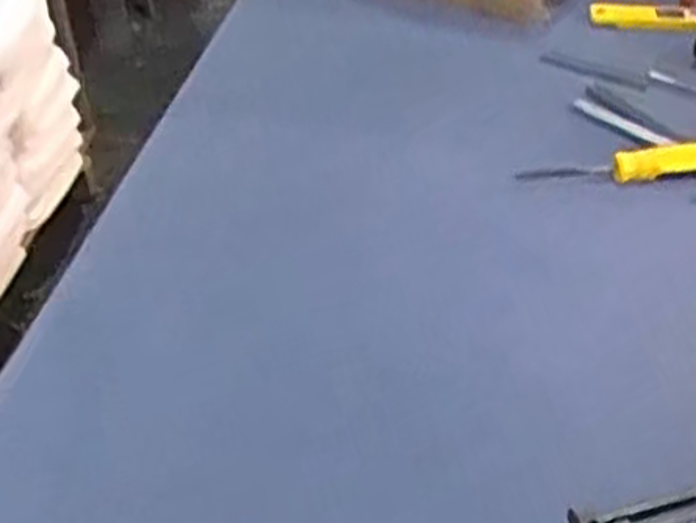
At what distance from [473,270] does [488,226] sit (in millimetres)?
44

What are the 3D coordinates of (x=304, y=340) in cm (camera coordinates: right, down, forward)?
(-3.3, 6.0, 78.9)

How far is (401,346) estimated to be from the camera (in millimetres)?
776

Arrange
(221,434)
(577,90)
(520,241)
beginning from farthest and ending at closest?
1. (577,90)
2. (520,241)
3. (221,434)

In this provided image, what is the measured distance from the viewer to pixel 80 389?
0.731 m

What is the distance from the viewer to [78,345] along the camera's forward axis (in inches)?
29.63

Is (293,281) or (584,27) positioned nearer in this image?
(293,281)

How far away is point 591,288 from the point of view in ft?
2.558

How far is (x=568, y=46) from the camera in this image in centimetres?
97.3

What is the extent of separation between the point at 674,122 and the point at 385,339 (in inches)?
12.89

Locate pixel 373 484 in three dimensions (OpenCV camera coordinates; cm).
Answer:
(1.7, 15.0, 70.1)

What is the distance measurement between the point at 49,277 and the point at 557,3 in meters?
1.077

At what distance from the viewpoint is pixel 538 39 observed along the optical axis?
98.3 centimetres

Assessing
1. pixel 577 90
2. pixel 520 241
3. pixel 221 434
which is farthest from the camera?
pixel 577 90

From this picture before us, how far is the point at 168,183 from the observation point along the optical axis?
2.931ft

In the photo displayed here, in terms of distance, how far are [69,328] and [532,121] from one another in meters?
0.424

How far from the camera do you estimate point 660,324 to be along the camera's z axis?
30.16 inches

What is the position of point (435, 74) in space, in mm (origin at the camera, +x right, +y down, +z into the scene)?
(79, -168, 950)

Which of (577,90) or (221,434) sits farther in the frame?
(577,90)

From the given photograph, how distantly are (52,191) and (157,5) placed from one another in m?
0.696

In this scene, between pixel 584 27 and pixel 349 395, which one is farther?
pixel 584 27

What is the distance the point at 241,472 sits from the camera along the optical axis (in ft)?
2.314
